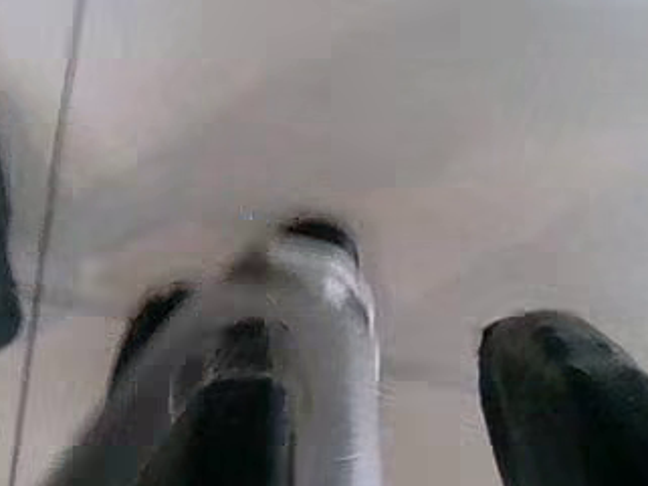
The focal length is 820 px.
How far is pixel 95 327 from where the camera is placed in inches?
25.43

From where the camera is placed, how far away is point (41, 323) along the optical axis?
648mm

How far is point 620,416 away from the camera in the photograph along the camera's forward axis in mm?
74

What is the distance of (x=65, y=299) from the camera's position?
0.643m

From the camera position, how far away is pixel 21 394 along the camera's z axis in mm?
662

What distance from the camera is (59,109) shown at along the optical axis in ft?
2.024

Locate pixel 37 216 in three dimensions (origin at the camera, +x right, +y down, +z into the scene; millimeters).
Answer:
(-226, -20, 635)

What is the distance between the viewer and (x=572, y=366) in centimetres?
8.3

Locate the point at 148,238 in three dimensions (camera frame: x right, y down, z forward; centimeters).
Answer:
(-13.7, -0.3, 62.9)

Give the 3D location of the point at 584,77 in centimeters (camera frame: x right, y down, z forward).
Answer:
(18.2, -11.6, 59.9)

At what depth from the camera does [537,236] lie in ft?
2.016

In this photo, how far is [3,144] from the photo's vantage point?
0.628 meters
